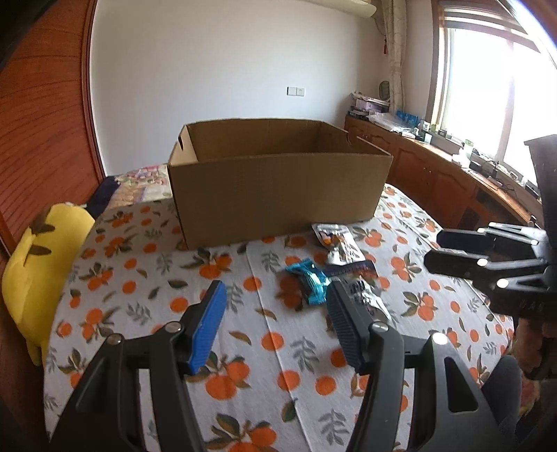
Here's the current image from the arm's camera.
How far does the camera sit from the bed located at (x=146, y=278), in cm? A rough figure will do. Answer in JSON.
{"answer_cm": 22}
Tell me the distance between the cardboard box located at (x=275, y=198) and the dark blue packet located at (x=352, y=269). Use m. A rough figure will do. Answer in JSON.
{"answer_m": 0.13}
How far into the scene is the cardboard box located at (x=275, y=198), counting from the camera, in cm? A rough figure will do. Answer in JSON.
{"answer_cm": 26}
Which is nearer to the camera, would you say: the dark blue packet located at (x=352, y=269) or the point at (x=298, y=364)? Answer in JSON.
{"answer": "point at (x=298, y=364)"}
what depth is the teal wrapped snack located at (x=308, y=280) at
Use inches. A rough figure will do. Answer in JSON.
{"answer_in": 9}
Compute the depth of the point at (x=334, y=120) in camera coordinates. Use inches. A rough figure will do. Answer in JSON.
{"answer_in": 78}
